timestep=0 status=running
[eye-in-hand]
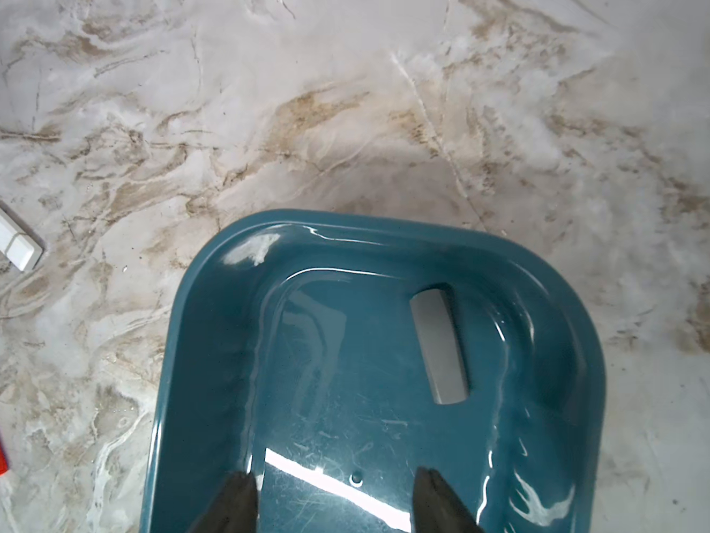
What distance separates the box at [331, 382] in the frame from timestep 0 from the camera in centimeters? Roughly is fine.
Approx. 20 centimetres.
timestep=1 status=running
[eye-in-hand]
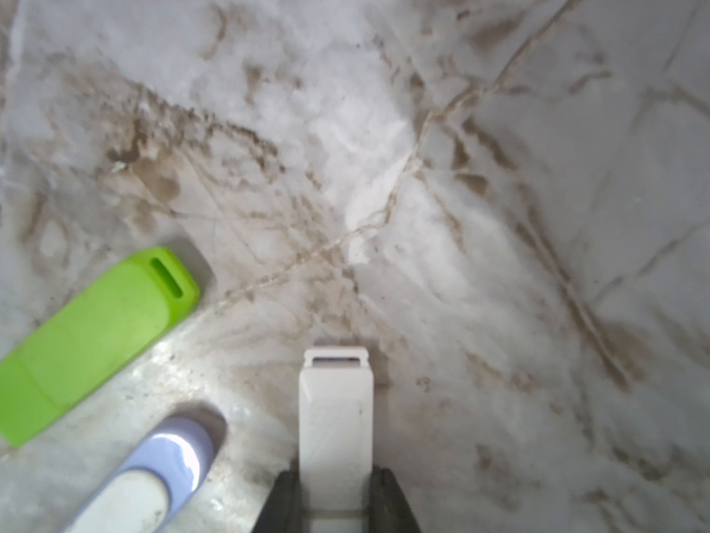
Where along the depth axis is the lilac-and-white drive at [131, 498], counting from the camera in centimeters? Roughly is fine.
Approx. 8 centimetres.
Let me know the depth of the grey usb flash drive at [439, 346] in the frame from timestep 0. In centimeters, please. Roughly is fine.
Approx. 18 centimetres.
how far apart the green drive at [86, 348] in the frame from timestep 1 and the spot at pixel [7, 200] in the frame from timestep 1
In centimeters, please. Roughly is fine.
Approx. 4 centimetres.
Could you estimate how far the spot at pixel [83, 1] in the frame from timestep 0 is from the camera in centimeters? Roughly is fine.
Approx. 24 centimetres.
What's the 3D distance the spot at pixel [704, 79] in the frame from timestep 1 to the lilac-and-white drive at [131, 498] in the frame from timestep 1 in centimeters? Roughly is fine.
Approx. 17 centimetres.
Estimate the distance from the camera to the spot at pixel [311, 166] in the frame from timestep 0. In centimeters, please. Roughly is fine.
Approx. 21 centimetres.
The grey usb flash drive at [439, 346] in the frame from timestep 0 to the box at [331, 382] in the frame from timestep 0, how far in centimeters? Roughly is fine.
Approx. 6 centimetres.
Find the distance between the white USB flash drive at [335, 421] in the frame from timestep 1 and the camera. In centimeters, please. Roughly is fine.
Approx. 9 centimetres.
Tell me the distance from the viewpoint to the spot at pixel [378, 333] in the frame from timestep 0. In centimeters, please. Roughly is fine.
Approx. 19 centimetres.
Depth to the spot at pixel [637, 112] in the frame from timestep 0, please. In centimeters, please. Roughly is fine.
Approx. 19 centimetres.
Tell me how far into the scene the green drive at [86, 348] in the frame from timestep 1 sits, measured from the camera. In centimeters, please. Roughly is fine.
Approx. 8 centimetres.
